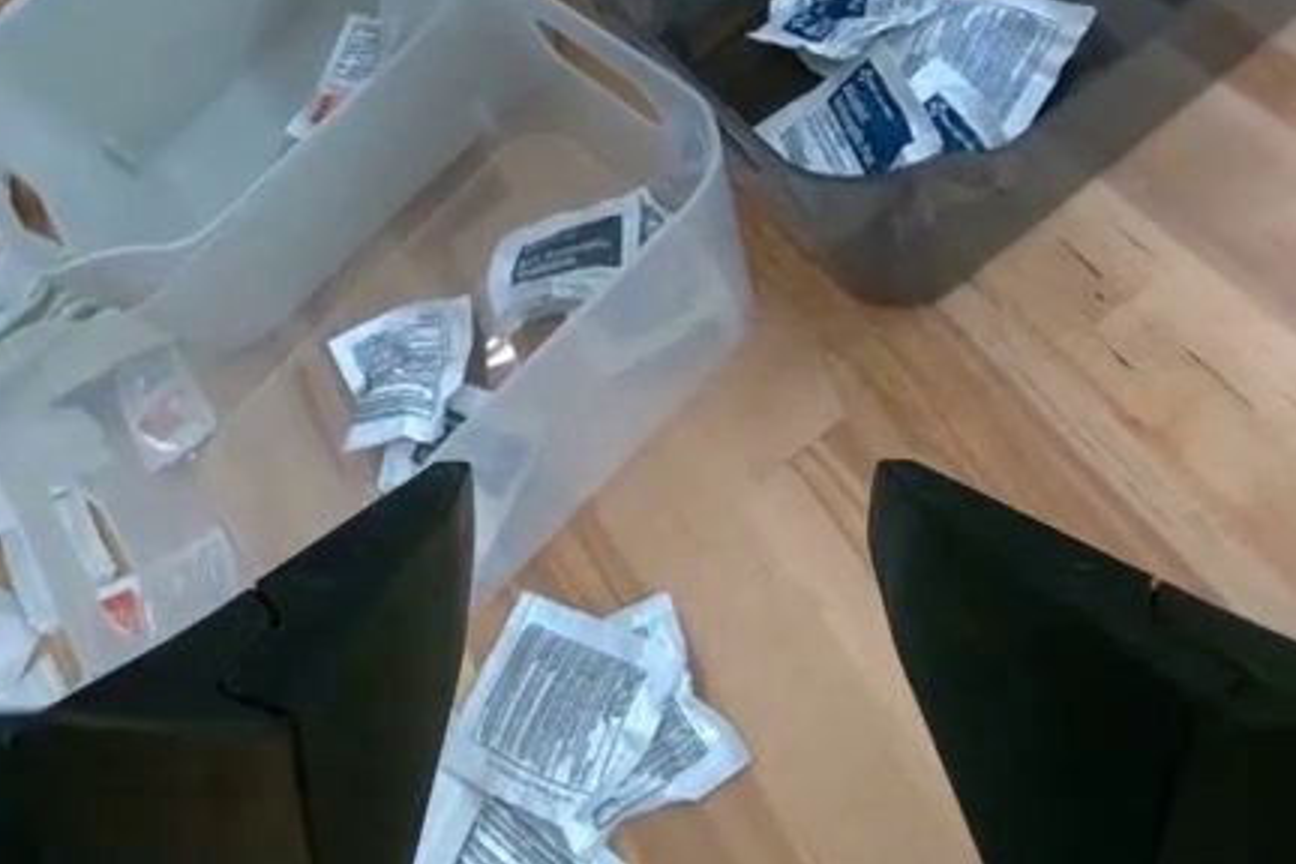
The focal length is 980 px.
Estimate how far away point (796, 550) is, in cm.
25.7
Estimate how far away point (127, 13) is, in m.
0.378
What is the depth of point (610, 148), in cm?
31.2
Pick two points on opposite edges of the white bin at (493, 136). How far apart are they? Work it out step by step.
True size ≈ 20.5 cm
Edges: (74, 640), (659, 67)
Apparent size = √((659 - 74)² + (640 - 67)²) = 819 px
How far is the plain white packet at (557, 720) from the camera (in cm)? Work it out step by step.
True size ≈ 5.0 cm
Edges: (516, 804), (606, 624)
Apparent size = √((606 - 516)² + (804 - 624)²) = 201 px
Depth = focal length · true size / apparent size = 980 · 5.0 / 201 = 24.4 cm
